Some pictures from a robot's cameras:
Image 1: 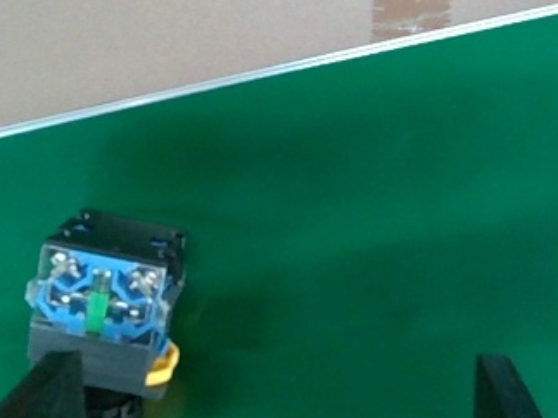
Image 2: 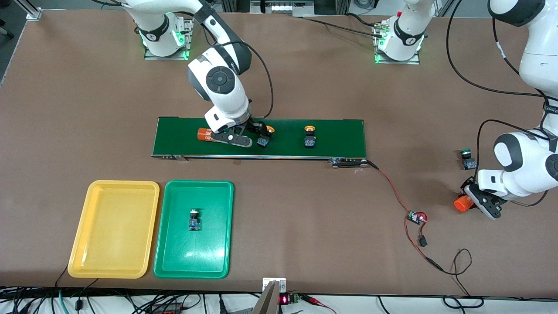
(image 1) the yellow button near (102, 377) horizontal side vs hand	left
